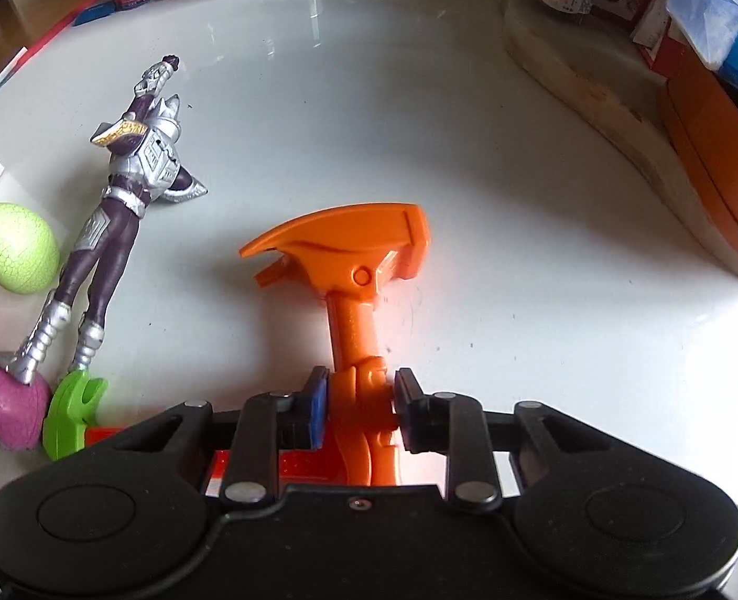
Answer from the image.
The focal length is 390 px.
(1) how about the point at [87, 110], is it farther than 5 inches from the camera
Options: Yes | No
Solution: Yes
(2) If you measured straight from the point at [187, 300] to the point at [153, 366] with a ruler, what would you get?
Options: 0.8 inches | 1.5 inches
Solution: 1.5 inches
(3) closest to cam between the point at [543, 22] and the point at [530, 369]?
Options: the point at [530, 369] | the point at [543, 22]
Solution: the point at [530, 369]
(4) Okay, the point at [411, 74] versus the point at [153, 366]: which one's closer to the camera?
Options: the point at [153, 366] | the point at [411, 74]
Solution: the point at [153, 366]
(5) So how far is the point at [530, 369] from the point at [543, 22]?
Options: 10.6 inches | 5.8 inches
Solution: 10.6 inches
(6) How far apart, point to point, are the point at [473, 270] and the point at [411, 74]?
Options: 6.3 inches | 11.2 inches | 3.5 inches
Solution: 6.3 inches
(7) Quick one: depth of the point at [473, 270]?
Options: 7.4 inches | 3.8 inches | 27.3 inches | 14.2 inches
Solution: 7.4 inches
